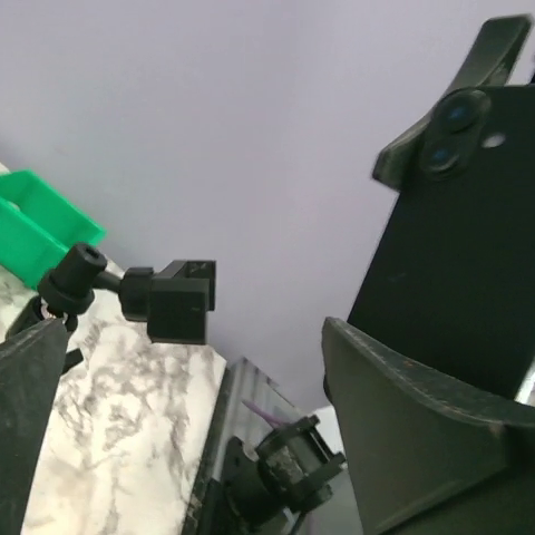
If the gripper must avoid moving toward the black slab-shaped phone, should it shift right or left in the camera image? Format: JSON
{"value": "left"}
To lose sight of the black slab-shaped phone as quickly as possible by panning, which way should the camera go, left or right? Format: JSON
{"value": "left"}
